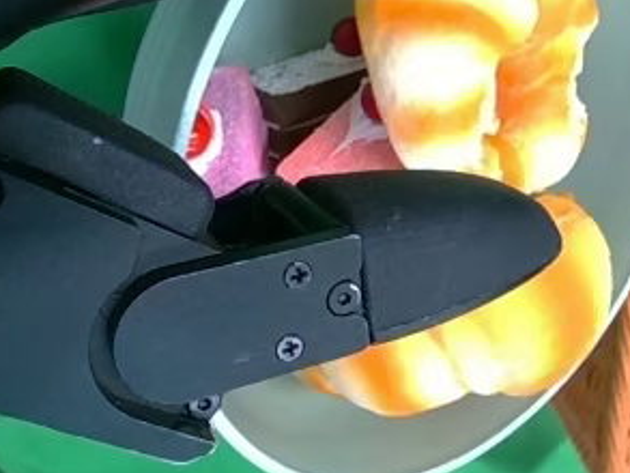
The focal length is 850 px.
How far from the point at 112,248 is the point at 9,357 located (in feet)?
0.049

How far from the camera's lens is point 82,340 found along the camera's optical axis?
0.304ft

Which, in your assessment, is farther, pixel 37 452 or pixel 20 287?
pixel 37 452

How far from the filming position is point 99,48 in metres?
0.261

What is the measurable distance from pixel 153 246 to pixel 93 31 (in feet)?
0.596

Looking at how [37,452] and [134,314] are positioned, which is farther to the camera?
[37,452]

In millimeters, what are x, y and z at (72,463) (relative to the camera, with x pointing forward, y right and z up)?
(320, -88, -82)

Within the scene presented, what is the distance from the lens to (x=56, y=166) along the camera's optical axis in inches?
3.50

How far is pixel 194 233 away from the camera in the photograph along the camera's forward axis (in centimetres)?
9.8

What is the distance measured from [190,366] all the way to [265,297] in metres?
0.012

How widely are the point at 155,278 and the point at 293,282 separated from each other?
1.6cm

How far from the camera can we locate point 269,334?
0.103m

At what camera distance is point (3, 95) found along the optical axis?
8.5 cm

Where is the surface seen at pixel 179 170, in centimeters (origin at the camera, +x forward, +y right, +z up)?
(9.5, -1.5, 0.8)

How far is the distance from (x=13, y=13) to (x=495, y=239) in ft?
0.245

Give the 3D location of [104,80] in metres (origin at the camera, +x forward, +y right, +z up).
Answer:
(0.265, -0.066, 0.049)

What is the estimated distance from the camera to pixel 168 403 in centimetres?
10.2

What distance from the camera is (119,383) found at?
0.324ft

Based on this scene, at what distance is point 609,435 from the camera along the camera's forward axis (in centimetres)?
39.6

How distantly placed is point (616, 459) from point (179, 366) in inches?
13.52
